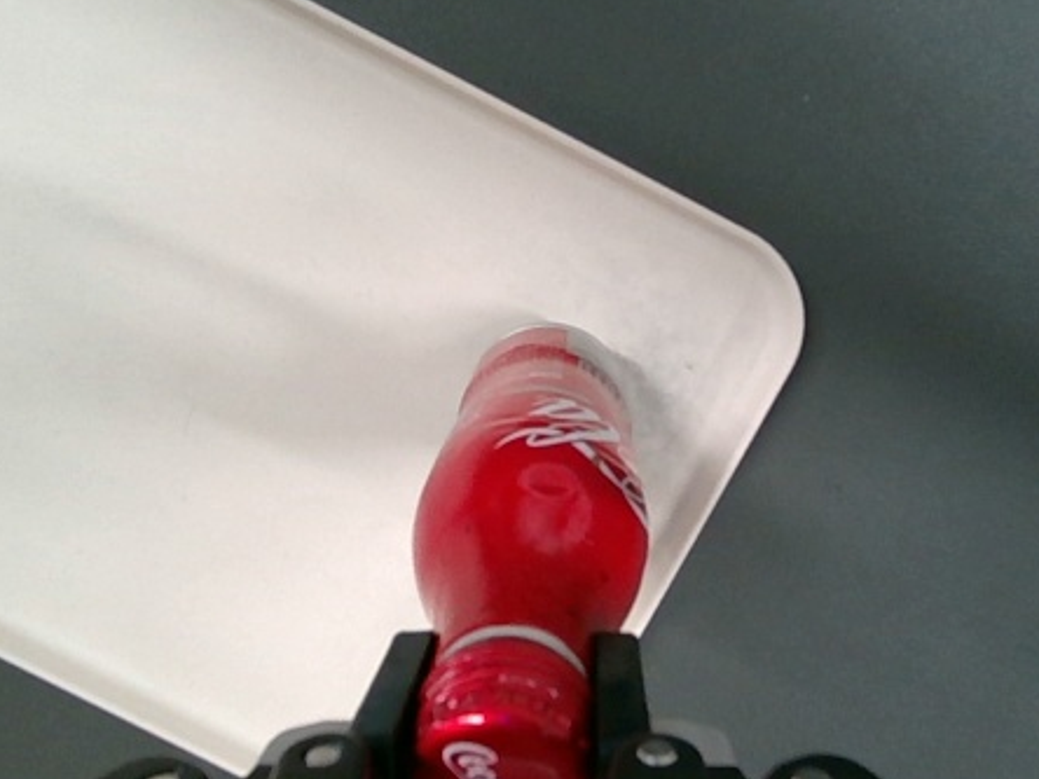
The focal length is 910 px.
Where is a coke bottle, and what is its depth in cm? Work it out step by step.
Location: (537, 513)
Endpoints: (421, 597), (634, 599)
Apparent size = sqrt((634 - 421)^2 + (599 - 597)^2) = 213 px
Actual size: about 3.9 cm
Distance from the camera = focal length * actual size / apparent size = 910 * 3.9 / 213 = 16.7 cm
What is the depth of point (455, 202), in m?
0.319
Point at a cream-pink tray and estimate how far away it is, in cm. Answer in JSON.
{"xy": [153, 305], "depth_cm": 32.6}
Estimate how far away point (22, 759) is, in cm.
35.5
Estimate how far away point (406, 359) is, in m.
0.327
